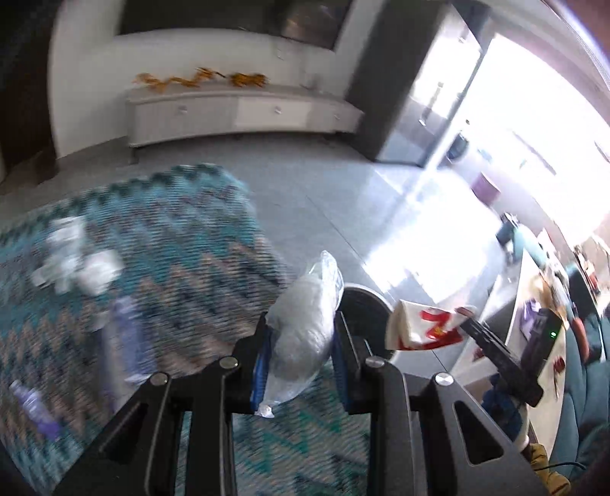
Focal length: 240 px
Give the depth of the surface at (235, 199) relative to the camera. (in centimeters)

It's 36.9 cm away.

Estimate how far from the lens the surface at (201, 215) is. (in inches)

I'd estimate 12.9 in.

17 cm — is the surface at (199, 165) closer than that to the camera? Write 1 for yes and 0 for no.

0

